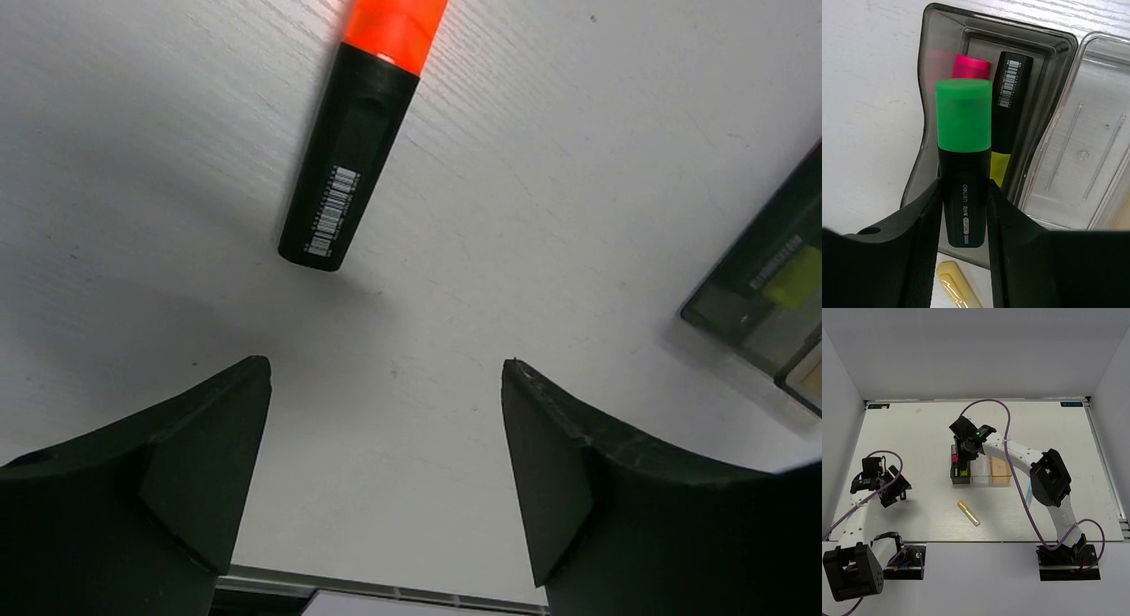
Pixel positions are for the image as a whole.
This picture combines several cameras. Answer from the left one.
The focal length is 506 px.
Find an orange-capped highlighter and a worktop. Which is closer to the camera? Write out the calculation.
Orange-capped highlighter: at (354, 154), depth ~ 16.5 cm
Worktop: at (578, 168), depth ~ 21.2 cm
Comparison: 16.5 < 21.2
Answer: orange-capped highlighter
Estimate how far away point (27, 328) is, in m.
0.170
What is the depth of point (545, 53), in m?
0.184
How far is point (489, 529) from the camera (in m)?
0.316
